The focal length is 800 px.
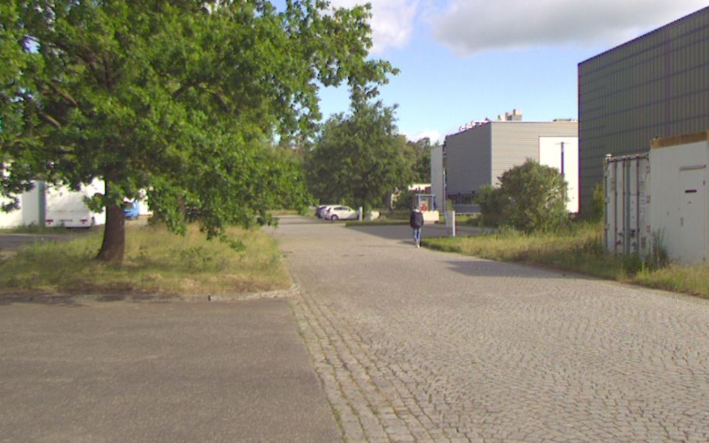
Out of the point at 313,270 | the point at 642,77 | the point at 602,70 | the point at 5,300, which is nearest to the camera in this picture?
the point at 5,300

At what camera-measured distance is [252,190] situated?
40.3ft

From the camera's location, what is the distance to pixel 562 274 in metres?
17.0

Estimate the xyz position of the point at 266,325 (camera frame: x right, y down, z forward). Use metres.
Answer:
(-1.12, 1.28, 10.20)

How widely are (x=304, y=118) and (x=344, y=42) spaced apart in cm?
159

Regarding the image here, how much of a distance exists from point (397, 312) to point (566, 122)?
2596 inches

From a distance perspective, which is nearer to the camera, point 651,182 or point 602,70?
point 651,182

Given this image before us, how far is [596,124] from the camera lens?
51137 mm

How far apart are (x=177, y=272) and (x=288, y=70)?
4234mm

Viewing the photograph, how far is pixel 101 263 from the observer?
1571 centimetres

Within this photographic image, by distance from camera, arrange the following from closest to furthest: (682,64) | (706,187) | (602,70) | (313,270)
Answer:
(706,187), (313,270), (682,64), (602,70)

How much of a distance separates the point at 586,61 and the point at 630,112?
19.7ft

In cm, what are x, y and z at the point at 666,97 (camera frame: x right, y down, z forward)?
(1637, -628, 4269)

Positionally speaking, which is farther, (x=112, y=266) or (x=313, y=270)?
(x=313, y=270)

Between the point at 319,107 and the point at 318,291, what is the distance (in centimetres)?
335

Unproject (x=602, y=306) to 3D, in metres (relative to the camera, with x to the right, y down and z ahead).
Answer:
(3.56, 1.17, 11.68)

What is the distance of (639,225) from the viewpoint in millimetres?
18569

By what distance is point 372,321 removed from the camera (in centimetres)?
1083

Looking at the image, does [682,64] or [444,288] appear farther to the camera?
[682,64]

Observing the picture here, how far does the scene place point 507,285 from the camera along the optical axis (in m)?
14.9

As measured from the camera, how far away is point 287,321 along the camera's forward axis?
1065 centimetres

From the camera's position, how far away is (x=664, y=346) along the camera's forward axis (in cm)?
850

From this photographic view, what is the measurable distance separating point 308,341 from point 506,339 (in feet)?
7.33
